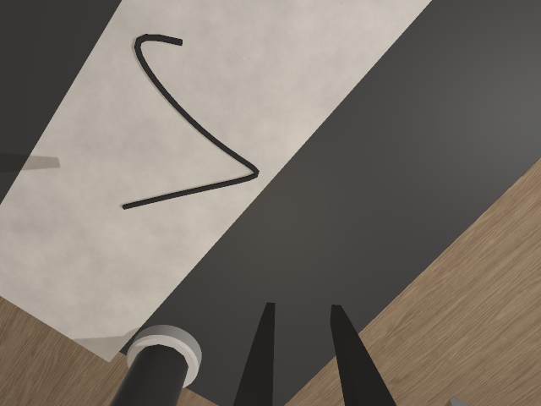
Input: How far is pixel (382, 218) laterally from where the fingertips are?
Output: About 10.1 centimeters to the right, I think.
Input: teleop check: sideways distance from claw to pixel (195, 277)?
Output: 10.6 centimeters to the left, roughly.
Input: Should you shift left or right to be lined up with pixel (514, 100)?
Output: Hmm, right.
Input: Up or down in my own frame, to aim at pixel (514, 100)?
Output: I'd say up.
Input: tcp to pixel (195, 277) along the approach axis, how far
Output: 22.2 centimeters ahead.
